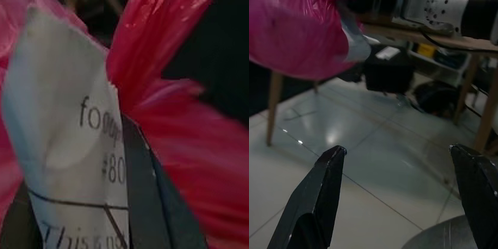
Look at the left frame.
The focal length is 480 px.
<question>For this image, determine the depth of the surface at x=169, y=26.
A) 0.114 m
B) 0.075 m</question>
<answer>A</answer>
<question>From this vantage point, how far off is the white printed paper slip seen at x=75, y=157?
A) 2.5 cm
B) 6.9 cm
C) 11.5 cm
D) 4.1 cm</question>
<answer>B</answer>
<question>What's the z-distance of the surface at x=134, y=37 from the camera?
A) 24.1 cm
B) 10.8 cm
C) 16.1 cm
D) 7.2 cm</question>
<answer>B</answer>
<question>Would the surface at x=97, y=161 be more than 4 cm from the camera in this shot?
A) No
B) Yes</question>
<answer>B</answer>
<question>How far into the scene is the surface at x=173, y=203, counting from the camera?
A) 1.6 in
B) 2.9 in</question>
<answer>B</answer>
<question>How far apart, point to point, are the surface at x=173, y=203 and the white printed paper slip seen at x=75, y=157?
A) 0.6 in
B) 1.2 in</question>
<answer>A</answer>
